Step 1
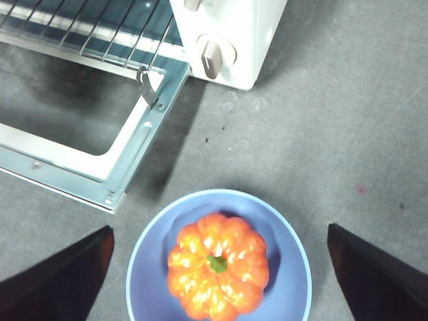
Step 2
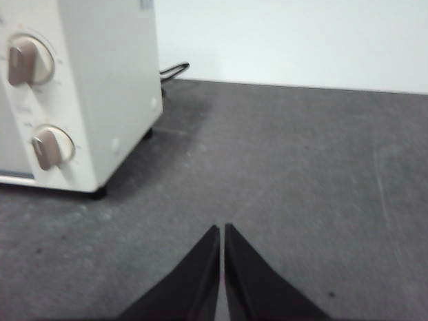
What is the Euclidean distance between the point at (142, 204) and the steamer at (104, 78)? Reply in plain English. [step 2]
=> approx 138 mm
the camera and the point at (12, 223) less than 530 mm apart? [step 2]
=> yes
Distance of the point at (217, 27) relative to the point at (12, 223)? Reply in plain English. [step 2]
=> Approximately 511 mm.
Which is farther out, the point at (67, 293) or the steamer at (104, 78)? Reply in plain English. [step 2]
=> The farther one is the steamer at (104, 78).
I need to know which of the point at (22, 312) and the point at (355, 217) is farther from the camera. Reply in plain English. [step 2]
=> The more distant is the point at (355, 217).
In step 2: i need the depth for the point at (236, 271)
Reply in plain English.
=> It's 89 mm away.
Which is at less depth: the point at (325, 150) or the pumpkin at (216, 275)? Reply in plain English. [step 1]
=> The pumpkin at (216, 275) is closer.
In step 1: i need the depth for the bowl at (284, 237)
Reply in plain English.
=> 246 mm or so.
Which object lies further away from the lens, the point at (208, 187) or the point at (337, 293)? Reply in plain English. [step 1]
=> The point at (208, 187) is more distant.
